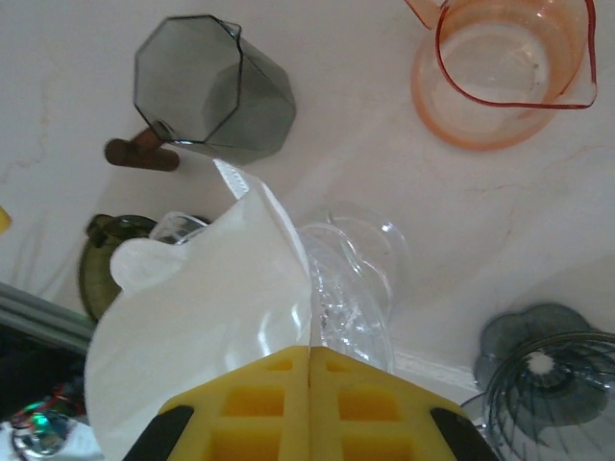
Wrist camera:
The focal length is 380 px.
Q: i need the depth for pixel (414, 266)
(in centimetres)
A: 30.3
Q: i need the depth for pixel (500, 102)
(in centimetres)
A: 27.5
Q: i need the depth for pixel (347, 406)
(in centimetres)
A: 7.1
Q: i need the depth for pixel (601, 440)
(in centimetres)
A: 27.5
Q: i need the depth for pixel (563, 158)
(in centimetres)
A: 26.7
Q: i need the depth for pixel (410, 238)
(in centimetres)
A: 30.2
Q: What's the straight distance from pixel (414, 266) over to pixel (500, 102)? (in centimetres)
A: 13.8
